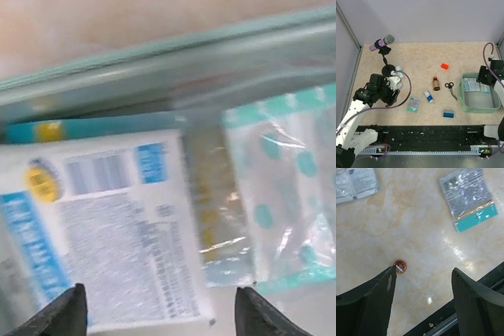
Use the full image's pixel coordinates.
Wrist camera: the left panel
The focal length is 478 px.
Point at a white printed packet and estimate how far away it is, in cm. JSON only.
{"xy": [93, 227], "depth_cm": 21.0}
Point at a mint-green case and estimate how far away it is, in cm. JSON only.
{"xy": [147, 54], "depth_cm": 16.3}
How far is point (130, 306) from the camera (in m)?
0.22
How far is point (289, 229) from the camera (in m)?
0.22
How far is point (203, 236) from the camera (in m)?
0.23
